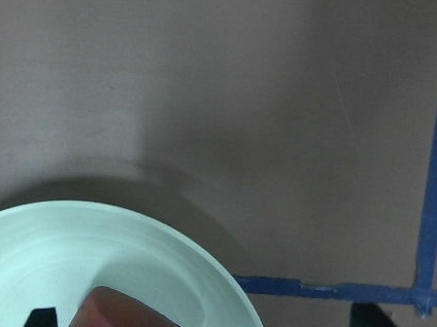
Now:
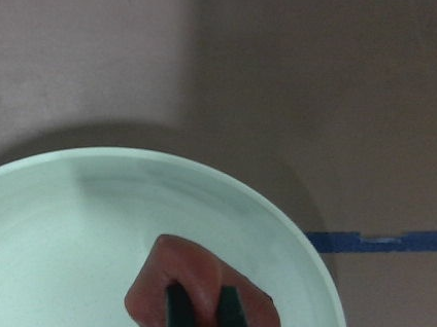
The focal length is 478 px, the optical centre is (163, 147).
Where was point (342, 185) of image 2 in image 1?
[284, 239]
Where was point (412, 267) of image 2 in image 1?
[349, 315]
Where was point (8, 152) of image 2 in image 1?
[18, 196]
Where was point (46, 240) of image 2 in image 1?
[42, 265]
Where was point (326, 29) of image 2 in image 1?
[268, 112]
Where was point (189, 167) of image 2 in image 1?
[144, 219]
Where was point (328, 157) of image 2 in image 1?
[271, 215]
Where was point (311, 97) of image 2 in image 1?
[257, 165]
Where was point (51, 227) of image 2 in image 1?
[45, 256]
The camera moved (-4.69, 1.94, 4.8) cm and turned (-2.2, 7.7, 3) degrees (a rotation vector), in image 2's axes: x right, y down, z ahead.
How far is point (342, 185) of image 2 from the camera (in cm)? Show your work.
Same point in image 1: (284, 239)
Lens distortion: small
Corrected for the turn = (284, 239) rotated by (2.2, -7.7, -3) degrees = (221, 213)
Parallax in x = 221 − 342 = -121 px
Pixels from centre = 221 − 163 = 58 px
Depth = (focal length × move right − pixels from centre × move ahead) / parallax = (478 × (-4.69) − 58 × 4.8) / (-121) = (-2241.82 − 278.4) / (-121) = -2520.22 / (-121) = 20.8 cm
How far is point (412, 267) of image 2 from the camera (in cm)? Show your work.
Same point in image 1: (349, 315)
Lens distortion: small
Corrected for the turn = (349, 315) rotated by (2.2, -7.7, -3) degrees = (284, 280)
Parallax in x = 284 − 412 = -128 px
Pixels from centre = 284 − 163 = 121 px
Depth = (focal length × move right − pixels from centre × move ahead) / parallax = (478 × (-4.69) − 121 × 4.8) / (-128) = (-2241.82 − 580.8) / (-128) = -2822.62 / (-128) = 22.1 cm
